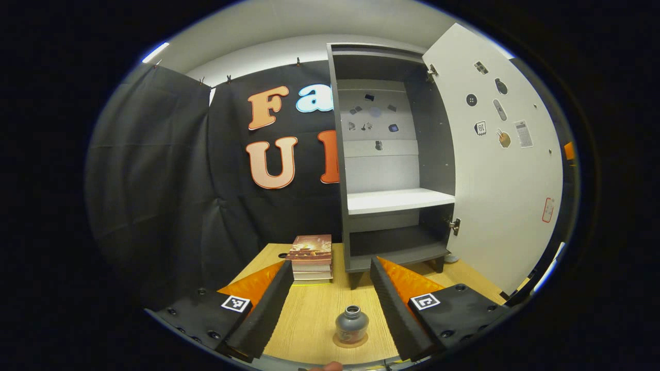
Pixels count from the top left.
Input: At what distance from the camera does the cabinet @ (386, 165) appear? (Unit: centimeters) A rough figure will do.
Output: 71
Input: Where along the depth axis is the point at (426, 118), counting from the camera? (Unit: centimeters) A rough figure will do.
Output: 55
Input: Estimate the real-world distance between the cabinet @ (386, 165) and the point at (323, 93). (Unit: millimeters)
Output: 648
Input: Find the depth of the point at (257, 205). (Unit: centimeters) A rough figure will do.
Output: 95
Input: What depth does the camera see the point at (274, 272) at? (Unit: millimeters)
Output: 118
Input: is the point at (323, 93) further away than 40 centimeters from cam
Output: Yep
